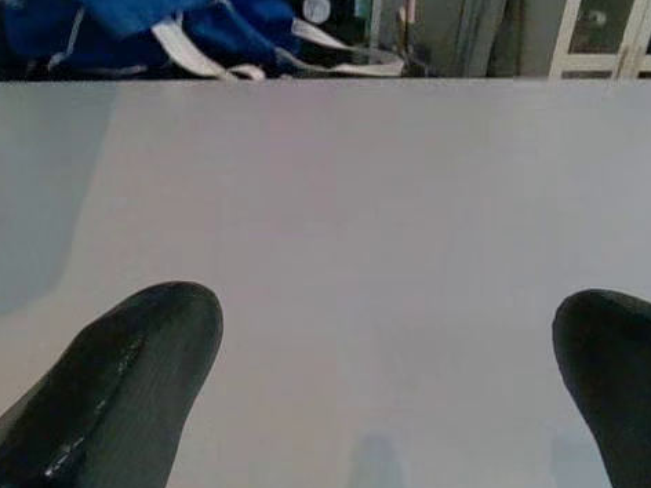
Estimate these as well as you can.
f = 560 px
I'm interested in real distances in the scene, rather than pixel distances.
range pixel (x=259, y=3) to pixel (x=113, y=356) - 78 cm.
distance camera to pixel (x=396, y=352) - 25 cm.
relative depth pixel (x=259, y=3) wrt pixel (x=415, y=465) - 57 cm.
